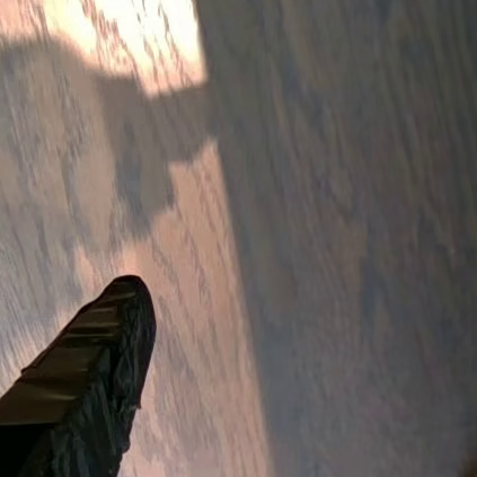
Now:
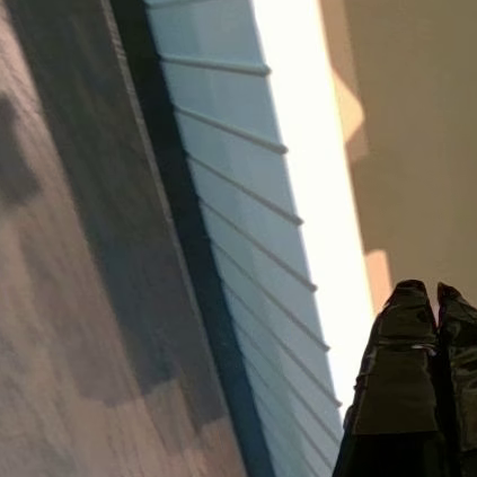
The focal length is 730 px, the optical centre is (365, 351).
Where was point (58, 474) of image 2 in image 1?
out of view
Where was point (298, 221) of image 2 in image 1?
out of view
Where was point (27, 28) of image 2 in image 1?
out of view
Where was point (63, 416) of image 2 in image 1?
out of view
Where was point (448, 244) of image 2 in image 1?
out of view
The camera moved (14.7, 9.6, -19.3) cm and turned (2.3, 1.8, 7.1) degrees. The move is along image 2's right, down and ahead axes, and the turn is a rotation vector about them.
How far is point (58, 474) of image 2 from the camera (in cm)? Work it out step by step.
Same point in image 1: out of view, so can't triangulate
Estimated depth ~ 64.3 cm
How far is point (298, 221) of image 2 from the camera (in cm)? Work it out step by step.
Same point in image 1: out of view, so can't triangulate
Estimated depth ~ 21.8 cm
